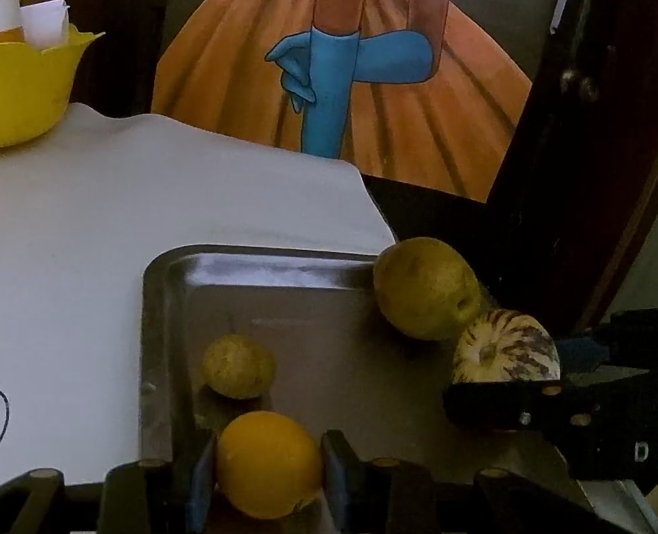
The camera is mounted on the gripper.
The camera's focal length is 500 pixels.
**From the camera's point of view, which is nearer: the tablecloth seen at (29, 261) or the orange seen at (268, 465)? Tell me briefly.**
The orange is nearer the lens.

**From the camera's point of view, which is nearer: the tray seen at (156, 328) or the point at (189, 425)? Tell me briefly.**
The point at (189, 425) is nearer the lens.

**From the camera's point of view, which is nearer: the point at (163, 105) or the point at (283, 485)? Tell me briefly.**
The point at (283, 485) is nearer the lens.

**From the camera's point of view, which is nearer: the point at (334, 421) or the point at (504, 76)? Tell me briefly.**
The point at (334, 421) is nearer the lens.

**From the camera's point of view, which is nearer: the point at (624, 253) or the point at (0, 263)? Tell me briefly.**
The point at (0, 263) is nearer the lens.

